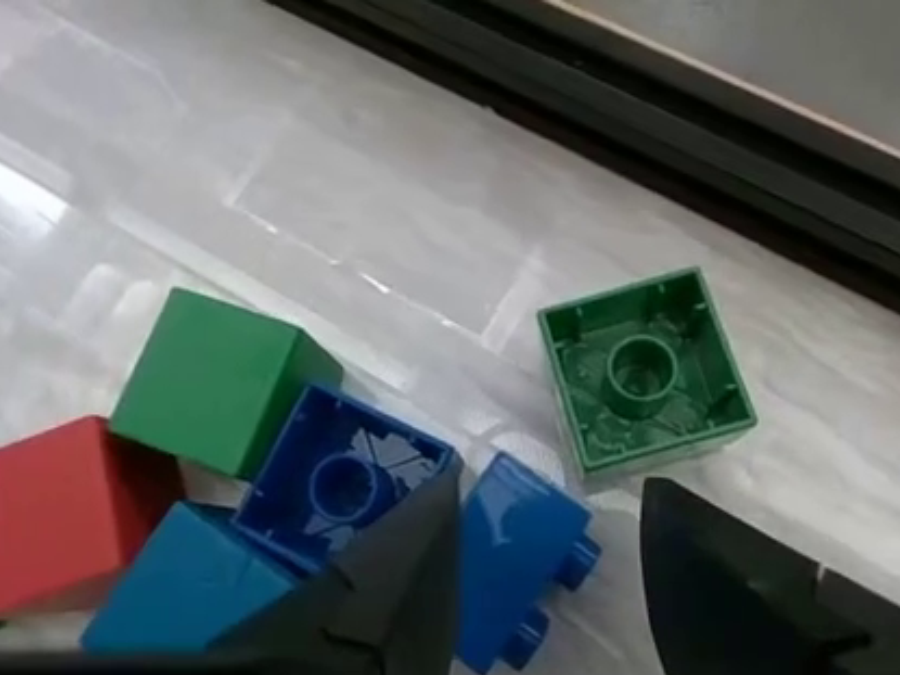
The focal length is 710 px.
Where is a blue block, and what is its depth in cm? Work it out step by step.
Pixel: (348, 463)
Edges: (303, 565), (384, 416)
Size in the image = √((384 - 303)² + (565 - 416)²) = 170 px
Actual size ≈ 3.2 cm
Depth = focal length × actual size / size in the image = 710 × 3.2 / 170 = 13.4 cm
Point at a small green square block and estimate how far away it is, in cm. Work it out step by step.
Pixel: (651, 391)
Edges: (622, 286), (670, 456)
Size in the image = √((670 - 622)² + (456 - 286)²) = 177 px
Actual size ≈ 3.5 cm
Depth = focal length × actual size / size in the image = 710 × 3.5 / 177 = 14.0 cm
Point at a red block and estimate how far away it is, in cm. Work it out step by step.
Pixel: (70, 495)
Edges: (62, 426), (82, 608)
Size in the image = √((82 - 62)² + (608 - 426)²) = 183 px
Actual size ≈ 3.8 cm
Depth = focal length × actual size / size in the image = 710 × 3.8 / 183 = 14.7 cm
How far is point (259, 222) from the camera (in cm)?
18.2
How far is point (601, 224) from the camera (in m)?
0.17
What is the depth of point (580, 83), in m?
0.17
